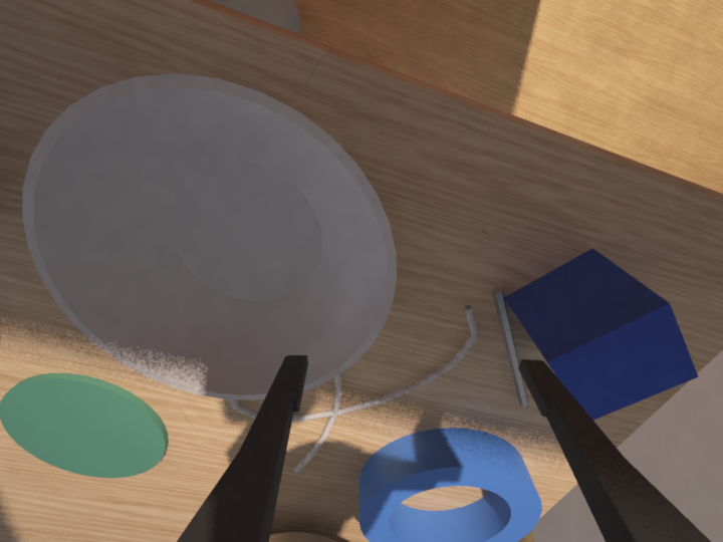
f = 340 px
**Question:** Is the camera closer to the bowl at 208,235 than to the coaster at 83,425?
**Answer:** Yes.

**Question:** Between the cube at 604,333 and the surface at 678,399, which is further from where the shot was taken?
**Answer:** Of the surface at 678,399 and the cube at 604,333, the one sitting further away is the surface at 678,399.

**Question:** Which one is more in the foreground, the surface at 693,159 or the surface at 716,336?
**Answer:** Of the surface at 693,159 and the surface at 716,336, the camera is closer to the surface at 716,336.

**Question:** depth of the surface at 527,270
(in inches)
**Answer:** The surface at 527,270 appears at a camera distance of 6.1 inches.

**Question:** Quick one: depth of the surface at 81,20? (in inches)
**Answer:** The surface at 81,20 appears at a camera distance of 4.3 inches.

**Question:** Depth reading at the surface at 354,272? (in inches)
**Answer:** The distance from the camera to the surface at 354,272 comes out to 5.3 inches.

